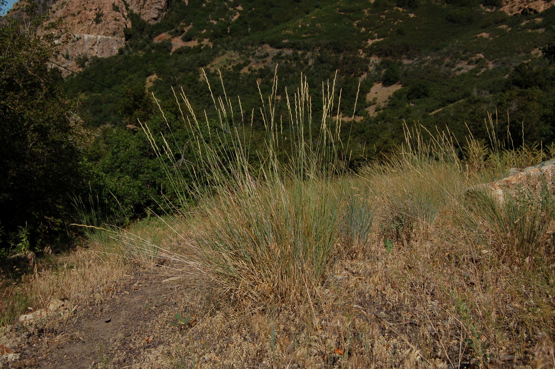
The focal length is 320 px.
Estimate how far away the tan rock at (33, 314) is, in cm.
278.9
